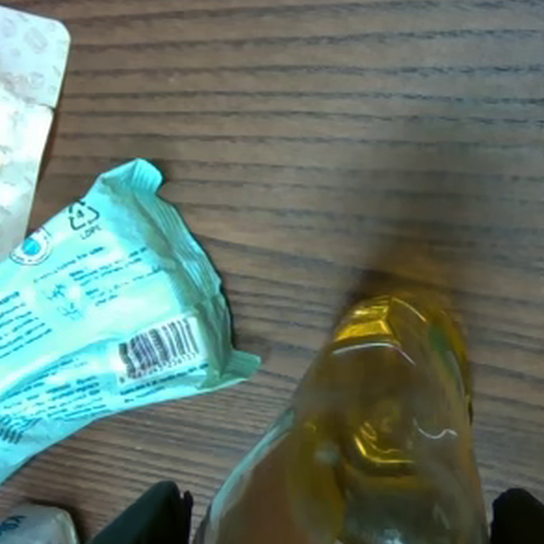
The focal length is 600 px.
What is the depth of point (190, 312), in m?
0.187
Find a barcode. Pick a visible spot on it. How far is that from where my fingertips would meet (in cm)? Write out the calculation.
Where the fingertips would meet: at (355, 517), depth ≈ 9.5 cm
Barcode: at (162, 348), depth ≈ 18.7 cm
Ahead = object depth - fingertip depth = 18.7 - 9.5 = 9.2 cm
Right of the fingertips ≈ -6.0 cm
Down from the fingertips ≈ -1.9 cm
Straight-line distance = sqrt(ahead^2 + right^2 + down^2) = sqrt(9.2^2 + (-6.0)^2 + (-1.9)^2) = 11.1 cm
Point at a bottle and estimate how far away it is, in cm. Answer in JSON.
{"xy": [344, 541], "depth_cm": 8.2}
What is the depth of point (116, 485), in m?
0.222
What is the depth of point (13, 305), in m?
0.179
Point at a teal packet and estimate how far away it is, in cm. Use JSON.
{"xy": [58, 338], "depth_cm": 18.5}
